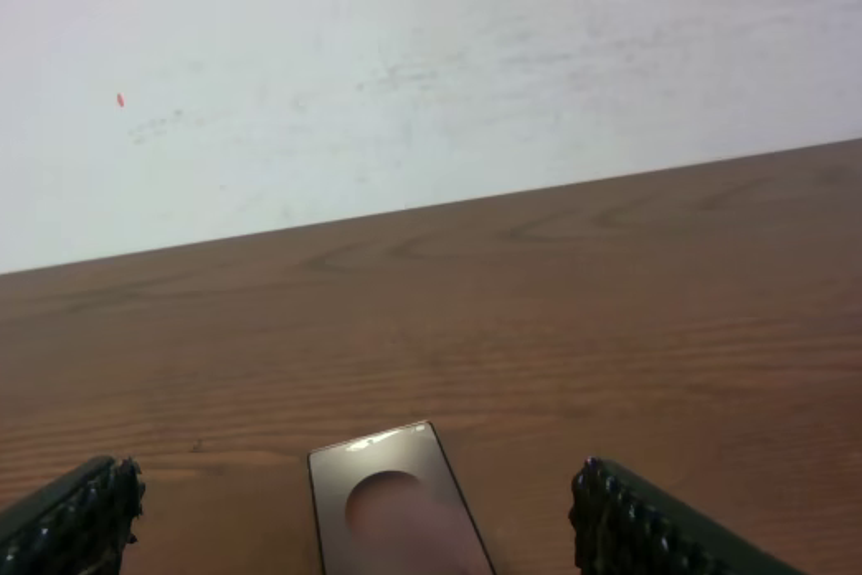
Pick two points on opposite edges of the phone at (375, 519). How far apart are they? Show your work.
True size: about 7.4 cm
Edge pixels: (317, 528), (465, 507)
Size in the image = sqrt((465 - 317)^2 + (528 - 507)^2) = 149 px
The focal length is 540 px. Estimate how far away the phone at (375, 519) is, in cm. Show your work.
Depth = focal length * true size / size in the image = 540 * 7.4 / 149 = 26.8 cm
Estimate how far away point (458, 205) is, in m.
0.604
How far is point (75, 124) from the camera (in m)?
0.550
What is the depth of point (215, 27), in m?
0.515
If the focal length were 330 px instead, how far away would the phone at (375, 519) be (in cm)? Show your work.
Depth = focal length * true size / size in the image = 330 * 7.4 / 149 = 16.4 cm
